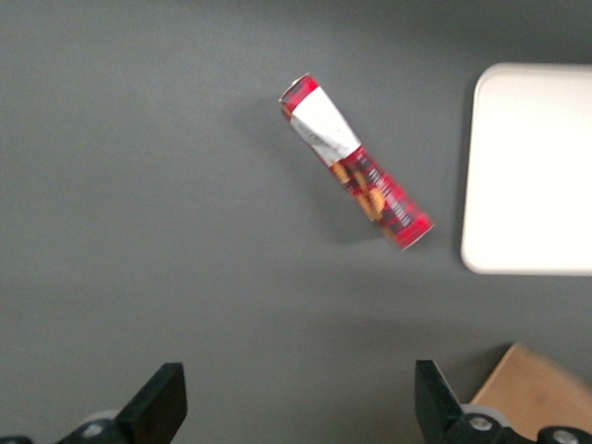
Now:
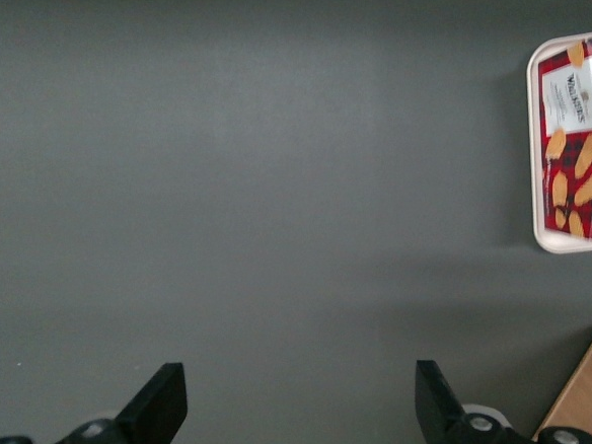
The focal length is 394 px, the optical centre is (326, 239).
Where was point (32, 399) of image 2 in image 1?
out of view
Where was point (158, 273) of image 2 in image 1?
[59, 244]
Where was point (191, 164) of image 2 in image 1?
[114, 127]
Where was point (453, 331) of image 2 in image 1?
[374, 339]
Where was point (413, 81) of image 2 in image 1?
[365, 80]
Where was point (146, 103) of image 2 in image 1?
[68, 49]
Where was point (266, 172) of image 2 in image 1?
[199, 149]
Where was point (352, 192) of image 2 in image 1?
[289, 184]
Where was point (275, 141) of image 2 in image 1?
[213, 117]
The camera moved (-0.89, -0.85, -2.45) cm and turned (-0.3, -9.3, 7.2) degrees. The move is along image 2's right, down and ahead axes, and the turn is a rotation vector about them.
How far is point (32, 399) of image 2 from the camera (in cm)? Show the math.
Match in image 1: out of view, so can't triangulate
Depth ≈ 65.9 cm
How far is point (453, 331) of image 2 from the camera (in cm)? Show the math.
Match in image 1: (374, 339)
Lens distortion: small
With the camera's turn undone = (374, 339) rotated by (0.3, 9.3, -7.2) degrees = (453, 329)
Shift in y = 329 - 331 = -2 px, too small to triangulate
Depth ≈ 56.8 cm
